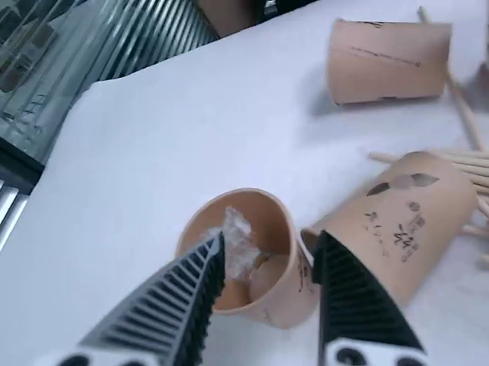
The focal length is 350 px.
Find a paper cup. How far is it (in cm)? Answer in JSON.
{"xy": [380, 61], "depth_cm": 25.2}
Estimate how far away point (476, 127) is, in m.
0.237
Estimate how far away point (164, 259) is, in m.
0.296
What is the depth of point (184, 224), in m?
0.306
